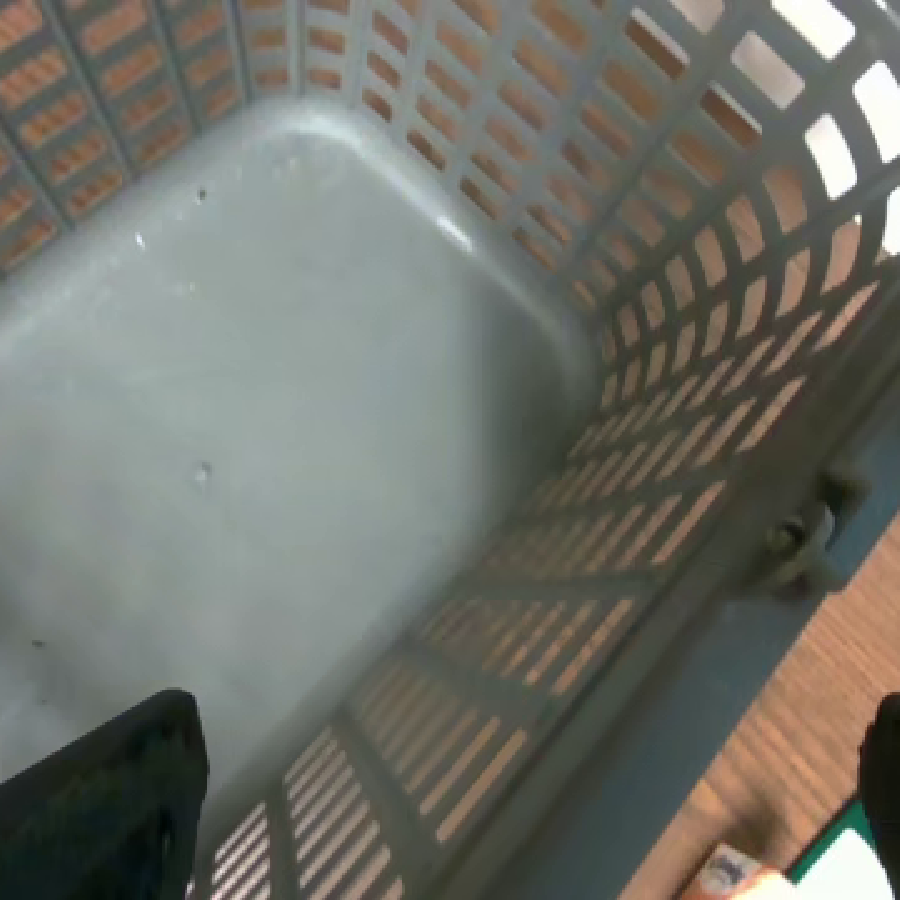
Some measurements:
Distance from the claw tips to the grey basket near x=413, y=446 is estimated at 0.300 meters.
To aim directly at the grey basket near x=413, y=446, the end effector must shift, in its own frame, down.
